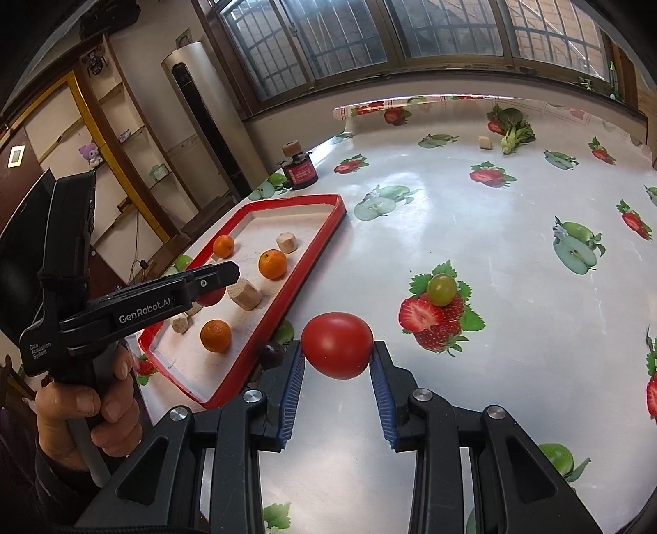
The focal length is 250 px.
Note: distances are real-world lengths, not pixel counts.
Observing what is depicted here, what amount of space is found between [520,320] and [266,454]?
0.233 meters

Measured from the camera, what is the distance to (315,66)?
1.291 metres

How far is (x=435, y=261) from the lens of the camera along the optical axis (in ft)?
0.782

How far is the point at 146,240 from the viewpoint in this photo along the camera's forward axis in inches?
66.02

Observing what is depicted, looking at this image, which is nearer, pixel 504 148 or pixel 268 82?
pixel 504 148

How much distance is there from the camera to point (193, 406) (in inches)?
8.11

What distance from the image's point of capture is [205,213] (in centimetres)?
149.0

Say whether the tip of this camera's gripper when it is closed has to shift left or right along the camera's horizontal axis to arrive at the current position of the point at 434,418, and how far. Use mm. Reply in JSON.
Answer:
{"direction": "right", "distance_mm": 28}

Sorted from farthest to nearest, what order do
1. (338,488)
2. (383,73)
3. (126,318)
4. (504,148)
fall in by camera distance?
(383,73) → (504,148) → (338,488) → (126,318)

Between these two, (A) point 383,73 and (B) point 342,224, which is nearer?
(B) point 342,224

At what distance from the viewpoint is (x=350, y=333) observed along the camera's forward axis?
0.107 metres

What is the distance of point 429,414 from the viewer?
6.4 cm

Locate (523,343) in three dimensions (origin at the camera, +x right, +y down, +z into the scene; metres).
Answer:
(0.147, 0.047, 0.154)

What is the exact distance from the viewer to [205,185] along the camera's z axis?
75.84 inches

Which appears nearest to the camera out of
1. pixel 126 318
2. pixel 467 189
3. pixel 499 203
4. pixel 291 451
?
pixel 126 318

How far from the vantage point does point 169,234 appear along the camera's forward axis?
1.774 meters

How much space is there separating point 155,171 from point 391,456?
2.217 meters

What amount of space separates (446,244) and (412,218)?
0.064 m

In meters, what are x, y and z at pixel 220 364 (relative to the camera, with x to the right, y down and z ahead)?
(-0.121, 0.086, 0.238)

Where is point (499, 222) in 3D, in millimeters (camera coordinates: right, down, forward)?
(190, -70, 242)

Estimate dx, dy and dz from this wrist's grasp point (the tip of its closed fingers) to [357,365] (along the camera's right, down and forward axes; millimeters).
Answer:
(9, 0, -22)

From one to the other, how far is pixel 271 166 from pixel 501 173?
7.101 ft

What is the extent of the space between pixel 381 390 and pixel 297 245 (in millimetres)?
260

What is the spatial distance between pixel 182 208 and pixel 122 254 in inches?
26.13

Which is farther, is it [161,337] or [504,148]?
[504,148]

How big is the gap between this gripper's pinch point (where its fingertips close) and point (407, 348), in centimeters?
8.5

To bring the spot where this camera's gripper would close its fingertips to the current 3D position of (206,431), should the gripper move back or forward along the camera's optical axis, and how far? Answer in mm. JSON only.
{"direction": "back", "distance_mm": 70}
